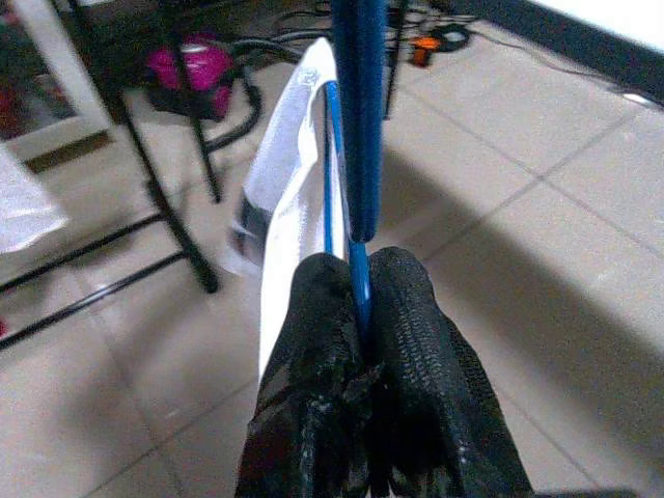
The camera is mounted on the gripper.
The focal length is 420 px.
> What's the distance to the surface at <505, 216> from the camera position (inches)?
39.6 inches
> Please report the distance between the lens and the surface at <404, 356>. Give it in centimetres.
6.2 centimetres
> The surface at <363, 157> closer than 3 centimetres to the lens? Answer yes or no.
no
